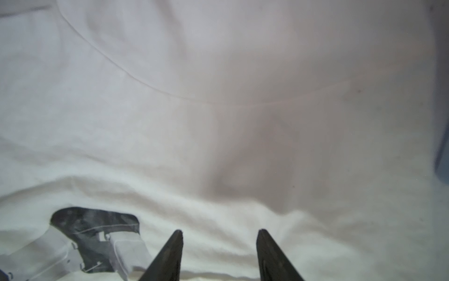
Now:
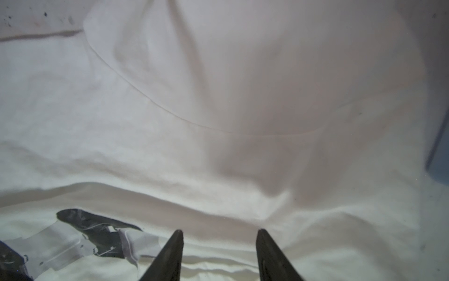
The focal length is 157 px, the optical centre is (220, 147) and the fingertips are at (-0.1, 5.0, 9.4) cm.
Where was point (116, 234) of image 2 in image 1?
[105, 245]
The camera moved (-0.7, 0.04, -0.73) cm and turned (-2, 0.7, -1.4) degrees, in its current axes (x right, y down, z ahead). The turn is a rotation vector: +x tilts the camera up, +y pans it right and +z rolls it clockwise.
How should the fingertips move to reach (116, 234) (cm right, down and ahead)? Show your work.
Match in image 1: (105, 245)
Lens distortion: small
Corrected for the turn = (105, 245) rotated by (2, -0.7, 1.4) degrees = (102, 236)
Parallax in x = 102 - 116 = -14 px
Pixels from centre = 102 - 220 = -118 px
Depth = (focal length * move right - pixels from centre * move ahead) / parallax = (157 * (-0.7) - (-118) * (-0.73)) / (-14) = (-109.9 - 86.14) / (-14) = -196.04 / (-14) = 14.0 cm
Right of the camera: about -9.3 cm
Down from the camera: about 7.2 cm
From the fingertips = (right, down, depth) - fingertips = (-9.3, 7.2, 14.0) - (-0.1, 5.0, 9.4) = (-9.2, 2.2, 4.6) cm
Between the fingers? no
